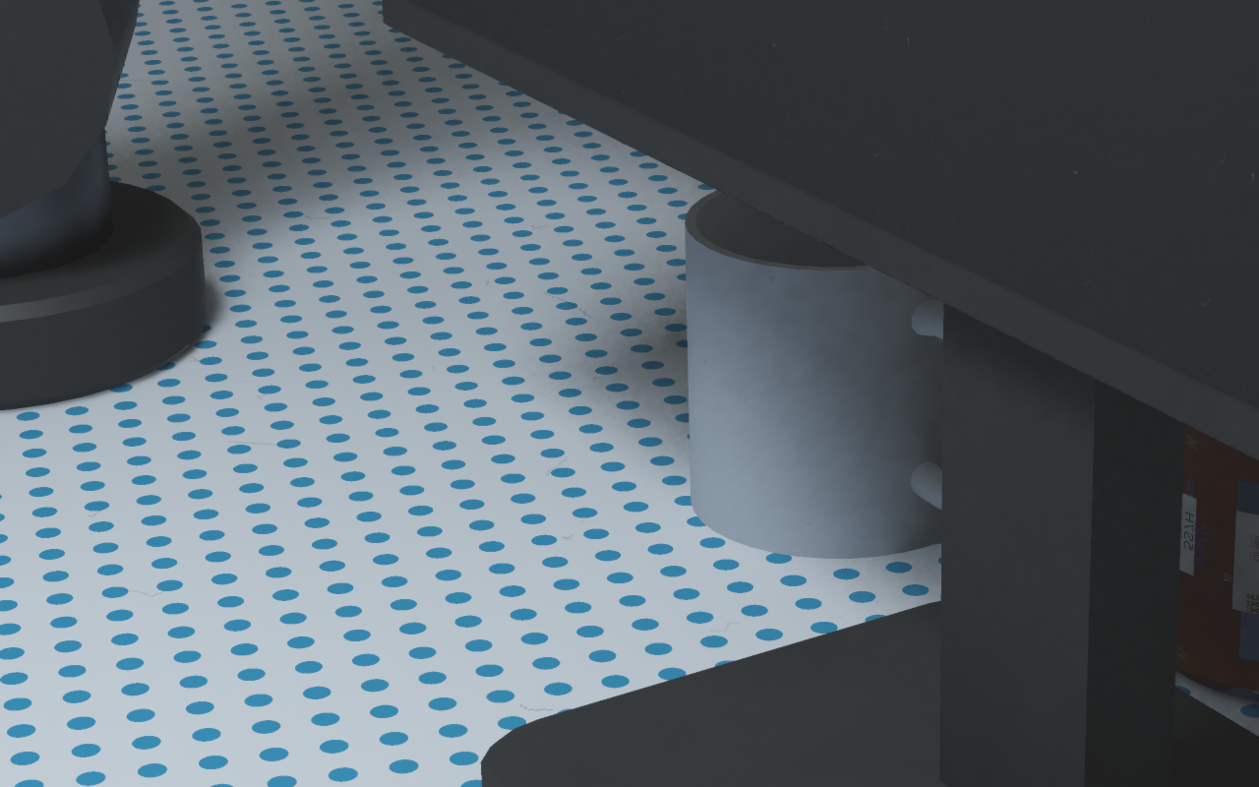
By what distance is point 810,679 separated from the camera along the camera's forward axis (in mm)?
851

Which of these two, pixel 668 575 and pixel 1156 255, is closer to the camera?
pixel 1156 255

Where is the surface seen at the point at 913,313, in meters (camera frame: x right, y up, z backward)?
(0.078, 0.022, -0.917)

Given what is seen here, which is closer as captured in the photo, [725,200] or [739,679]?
[739,679]

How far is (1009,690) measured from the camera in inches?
30.13

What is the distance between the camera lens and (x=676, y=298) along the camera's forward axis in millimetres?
1136

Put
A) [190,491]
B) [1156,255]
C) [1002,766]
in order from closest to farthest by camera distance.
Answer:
[1156,255], [1002,766], [190,491]

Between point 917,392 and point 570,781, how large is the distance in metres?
0.180

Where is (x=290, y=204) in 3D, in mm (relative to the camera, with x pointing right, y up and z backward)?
(-125, 70, -1238)

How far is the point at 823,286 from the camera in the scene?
91.0 centimetres

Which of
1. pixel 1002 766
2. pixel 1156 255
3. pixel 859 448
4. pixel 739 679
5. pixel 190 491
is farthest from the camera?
pixel 190 491

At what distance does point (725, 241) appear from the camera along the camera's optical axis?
0.977 meters

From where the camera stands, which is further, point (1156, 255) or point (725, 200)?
point (725, 200)

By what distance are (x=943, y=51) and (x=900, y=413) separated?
0.226 metres

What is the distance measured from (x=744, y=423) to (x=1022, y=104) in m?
0.256

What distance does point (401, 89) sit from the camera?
4.490 ft

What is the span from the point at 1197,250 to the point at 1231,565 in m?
0.200

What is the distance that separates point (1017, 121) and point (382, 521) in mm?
328

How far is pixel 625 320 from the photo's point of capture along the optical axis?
3.668 ft

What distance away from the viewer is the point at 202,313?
1.108 metres

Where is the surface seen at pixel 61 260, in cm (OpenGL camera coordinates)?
(-18.2, 4.3, -107.8)

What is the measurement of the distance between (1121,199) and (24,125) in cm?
46.1

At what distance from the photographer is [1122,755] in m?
0.751
